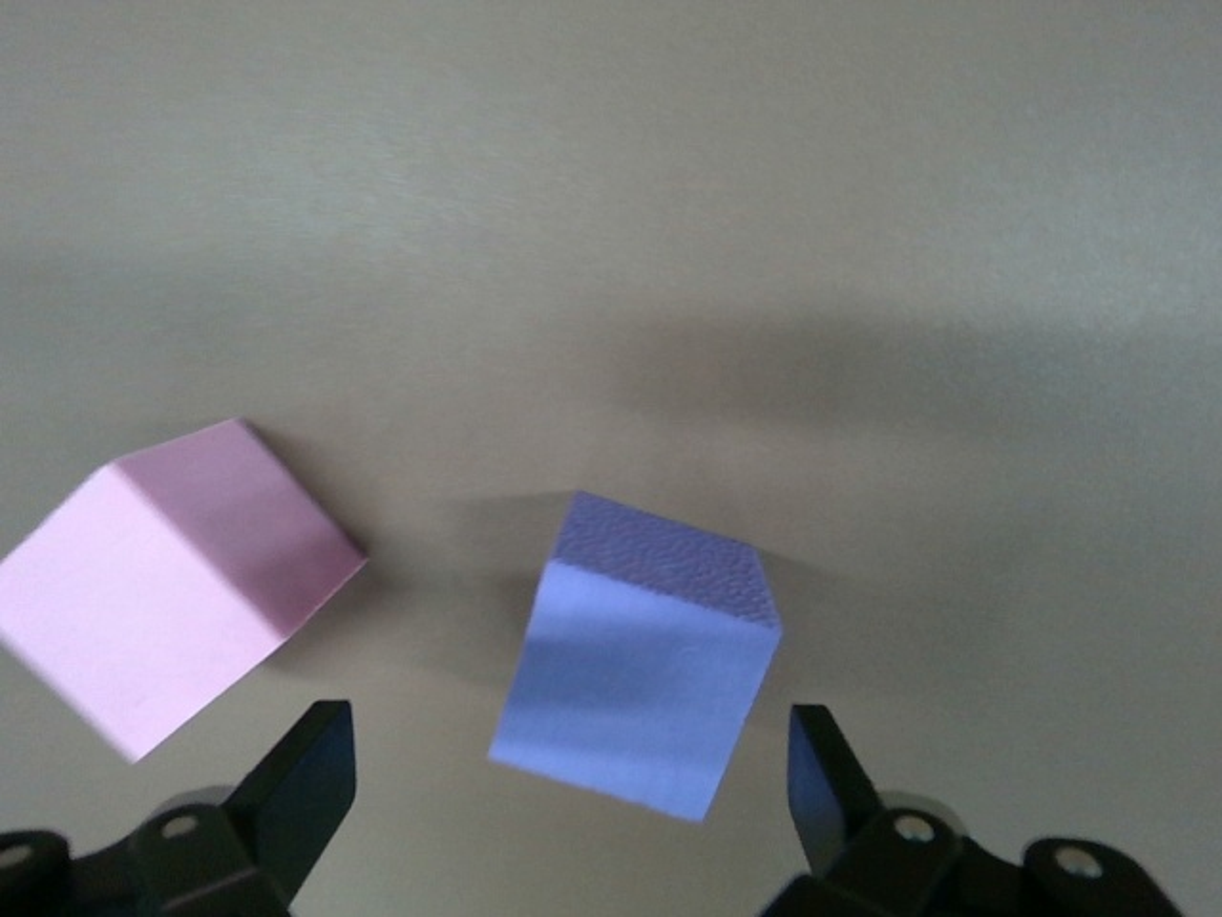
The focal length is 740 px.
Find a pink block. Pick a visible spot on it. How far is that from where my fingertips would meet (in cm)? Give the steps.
Where the fingertips would meet: pixel (570, 746), depth ≈ 16.4 cm
Pink block: pixel (163, 574), depth ≈ 18.4 cm
Ahead = object depth - fingertip depth = 18.4 - 16.4 = 2.0 cm
Right of the fingertips ≈ -10.4 cm
Down from the fingertips ≈ -3.5 cm
Distance = √(ahead² + right² + down²) = √(2.0² + (-10.4)² + (-3.5)²) = 11.2 cm
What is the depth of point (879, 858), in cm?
9.8
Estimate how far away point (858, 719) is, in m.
0.252
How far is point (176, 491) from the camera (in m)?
0.190
